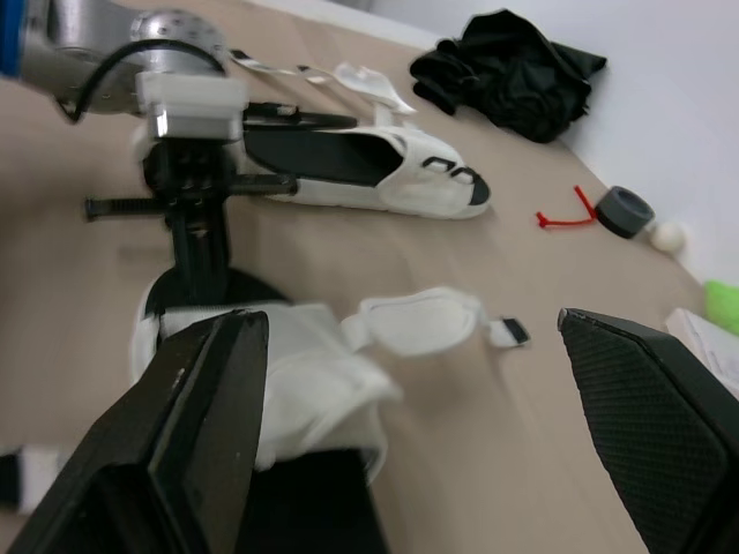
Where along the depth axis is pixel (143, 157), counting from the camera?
25.6 cm
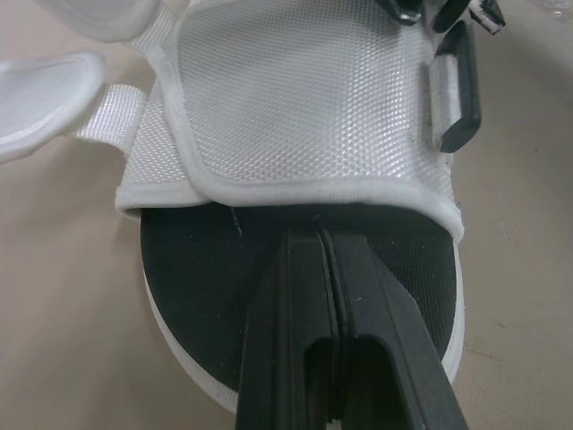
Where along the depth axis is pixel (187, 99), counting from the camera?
11.4 cm
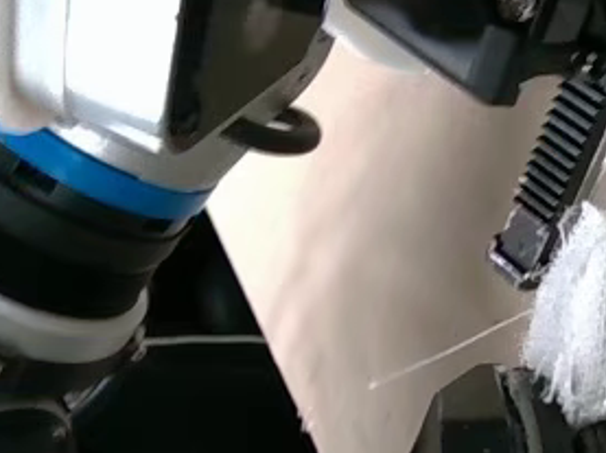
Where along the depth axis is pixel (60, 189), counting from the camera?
18.4 cm
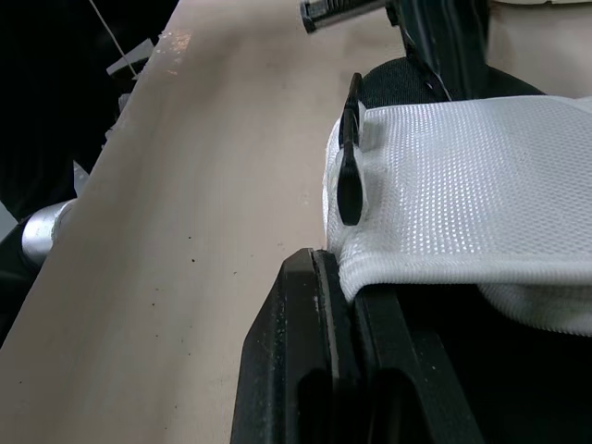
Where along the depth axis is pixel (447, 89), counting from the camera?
13.0 cm
